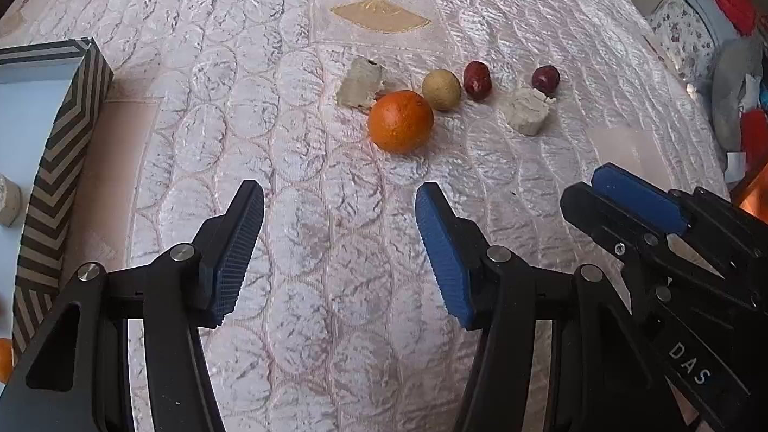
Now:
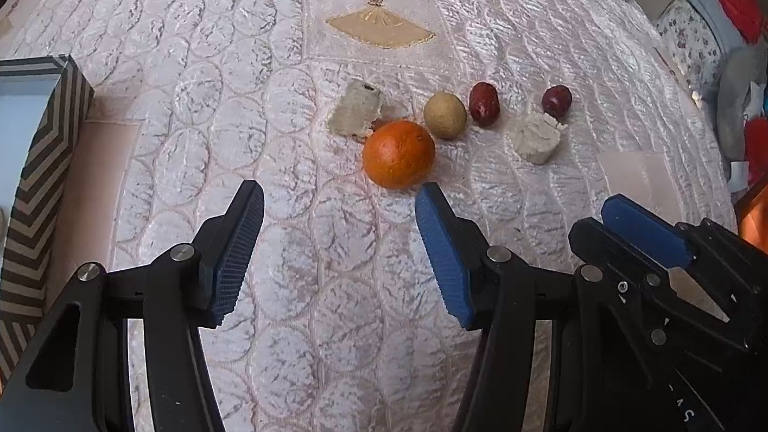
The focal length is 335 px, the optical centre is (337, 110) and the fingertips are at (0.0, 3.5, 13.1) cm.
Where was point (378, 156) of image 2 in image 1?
[382, 120]
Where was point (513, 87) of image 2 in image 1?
[504, 67]
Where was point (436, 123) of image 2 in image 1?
[433, 95]
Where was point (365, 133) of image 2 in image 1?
[369, 103]
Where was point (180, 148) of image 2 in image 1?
[198, 121]
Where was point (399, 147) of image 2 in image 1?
[401, 111]
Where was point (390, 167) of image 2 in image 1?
[393, 130]
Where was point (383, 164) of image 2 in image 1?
[387, 127]
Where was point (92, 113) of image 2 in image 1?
[111, 94]
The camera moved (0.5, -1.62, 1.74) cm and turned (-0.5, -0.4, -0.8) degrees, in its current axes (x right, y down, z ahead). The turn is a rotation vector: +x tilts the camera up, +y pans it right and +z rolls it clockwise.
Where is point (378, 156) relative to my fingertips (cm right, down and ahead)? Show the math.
In image 1: (382, 120)
Lens distortion: small
With the camera's turn undone = (382, 120) rotated by (0.5, 0.4, 0.8) degrees = (384, 118)
Shift in y = 118 - 156 = -38 px
Pixels from centre = 118 - 110 = 8 px
Depth = (focal length * move down - pixels from centre * move ahead) / shift = (335 * (-1.62) - 8 * 1.74) / (-38) = (-542.7 - 13.92) / (-38) = -556.62 / (-38) = 14.6 cm
Right of the camera = (x - centre x) * depth / focal length = (378 - 337) * 14.6 / 335 = 1.8 cm
Down from the camera = (y - centre y) * depth / focal length = (156 - 110) * 14.6 / 335 = 2.0 cm
Offset = (right, down, depth) - fingertips = (1.8, 2.0, 14.6) - (0.0, 3.5, 13.1) = (1.8, -1.5, 1.5) cm
Would closing now pinch that exact spot? no
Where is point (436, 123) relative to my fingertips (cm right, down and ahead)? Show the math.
In image 1: (433, 95)
Lens distortion: small
With the camera's turn undone = (433, 95) rotated by (0.5, 0.4, 0.8) degrees = (436, 93)
Shift in y = 93 - 123 = -30 px
Pixels from centre = 93 - 110 = -17 px
Depth = (focal length * move down - pixels from centre * move ahead) / shift = (335 * (-1.62) - (-17) * 1.74) / (-30) = (-542.7 - (-29.58)) / (-30) = -513.12 / (-30) = 17.1 cm
Right of the camera ~ 5.2 cm
Down from the camera ~ 0.7 cm
Offset = (right, down, depth) - fingertips = (5.2, 0.7, 17.1) - (0.0, 3.5, 13.1) = (5.2, -2.8, 4.0) cm
Would closing now pinch that exact spot? no
